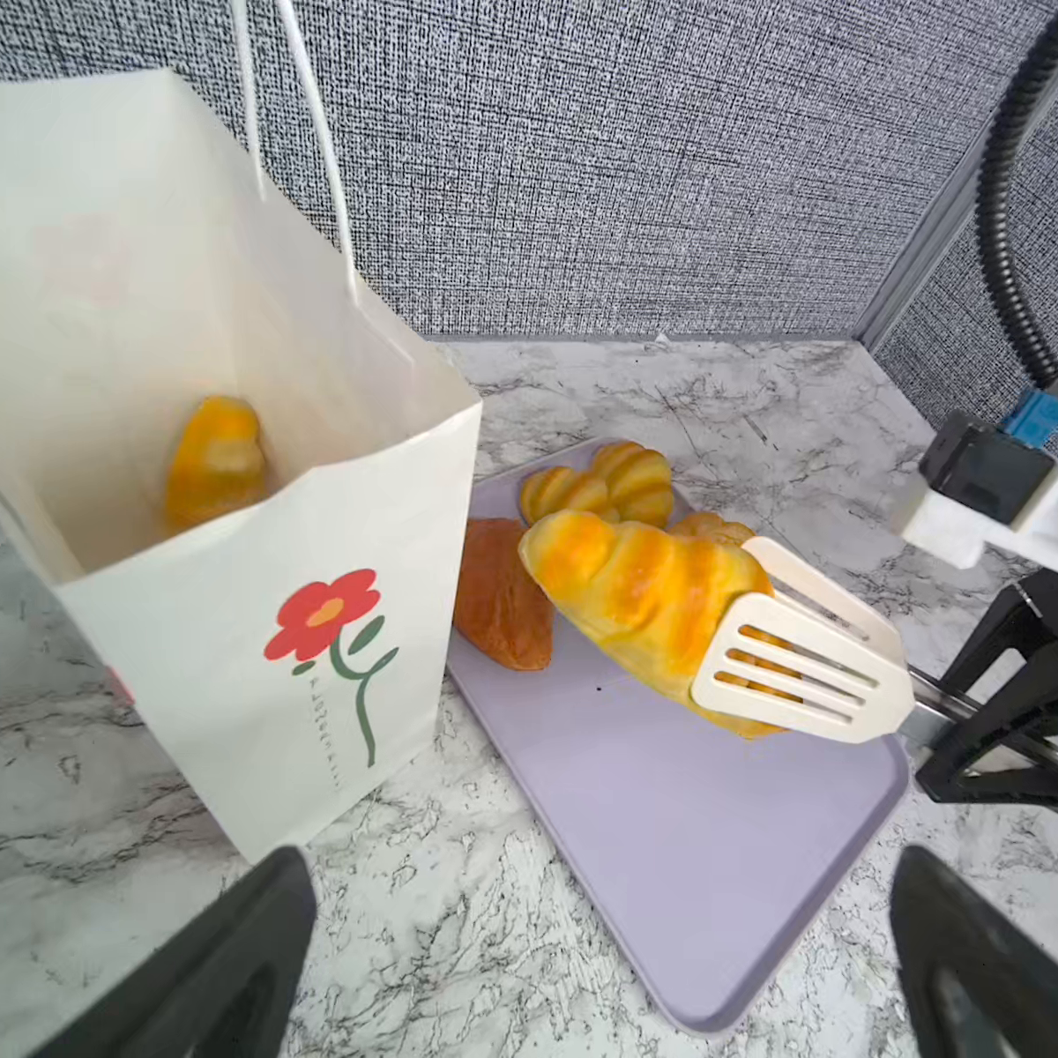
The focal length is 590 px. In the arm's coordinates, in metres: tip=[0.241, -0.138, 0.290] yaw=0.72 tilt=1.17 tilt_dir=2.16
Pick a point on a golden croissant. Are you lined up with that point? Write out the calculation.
Golden croissant: pixel (644, 589)
Where the gripper would land if it went straight down: (437, 1009)
Error right in the picture ≈ 0.044 m
Error up in the picture ≈ 0.112 m
Picture right, in the arm's axes = (cos(yaw), sin(yaw)) = (cos(0.72), sin(0.72)) = (0.752, 0.659)
Picture up, in the arm's axes = (-sin(yaw), cos(yaw)) = (-0.659, 0.752)
Move = error right × picture right + error up × picture up = 0.044 × (0.752, 0.659) + 0.112 × (-0.659, 0.752) = (-0.041, 0.113) m
Goal = tip + move = (0.241, -0.138) + (-0.041, 0.113) = (0.200, -0.025) m
Length of the move = √((-0.041)² + 0.113²) = 0.120 m
Lined up (within 0.02 m)? 0.120 ≥ 0.02, so no
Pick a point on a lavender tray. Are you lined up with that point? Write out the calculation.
Lavender tray: pixel (708, 831)
Where the gripper would land if it went straight down: (437, 1009)
Error right in the picture ≈ 0.162 m
Error up in the picture ≈ 0.089 m
Picture right, in the arm's axes = (cos(yaw), sin(yaw)) = (cos(0.72), sin(0.72)) = (0.752, 0.659)
Picture up, in the arm's axes = (-sin(yaw), cos(yaw)) = (-0.659, 0.752)
Move = error right × picture right + error up × picture up = 0.162 × (0.752, 0.659) + 0.089 × (-0.659, 0.752) = (0.063, 0.174) m
Goal = tip + move = (0.241, -0.138) + (0.063, 0.174) = (0.304, 0.036) m
Length of the move = √(0.063² + 0.174²) = 0.185 m
Lined up (within 0.02 m)? 0.185 ≥ 0.02, so no
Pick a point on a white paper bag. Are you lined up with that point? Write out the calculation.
White paper bag: pixel (91, 284)
Where the gripper would land if it went straight down: (437, 1009)
Error right in the picture ≈ -0.203 m
Error up in the picture ≈ 0.233 m
Picture right, in the arm's axes = (cos(yaw), sin(yaw)) = (cos(0.72), sin(0.72)) = (0.752, 0.659)
Picture up, in the arm's axes = (-sin(yaw), cos(yaw)) = (-0.659, 0.752)
Move = error right × picture right + error up × picture up = -0.203 × (0.752, 0.659) + 0.233 × (-0.659, 0.752) = (-0.306, 0.041) m
Goal = tip + move = (0.241, -0.138) + (-0.306, 0.041) = (-0.065, -0.097) m
Length of the move = √((-0.306)² + 0.041²) = 0.309 m
Lined up (within 0.02 m)? 0.309 ≥ 0.02, so no
